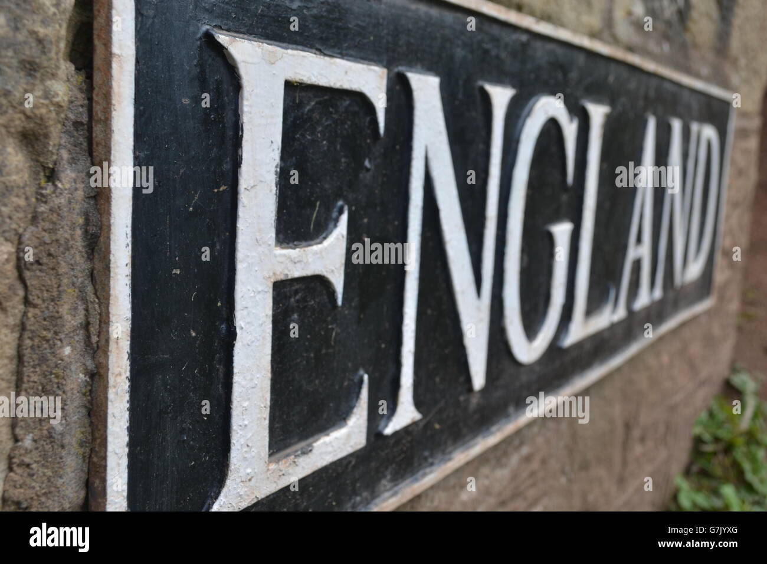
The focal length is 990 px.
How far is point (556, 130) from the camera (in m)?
0.30
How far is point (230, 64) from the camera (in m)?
0.20
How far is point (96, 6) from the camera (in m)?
0.19
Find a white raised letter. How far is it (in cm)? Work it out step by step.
Location: (278, 267)
Edge pixels: (266, 493), (285, 52)
Size in pixels = √((285 − 266)² + (493 − 52)²) = 441 px
Physical size ≈ 9.5 cm
Distance = focal length × physical size / size in pixels = 990 × 9.5 / 441 = 21.3 cm
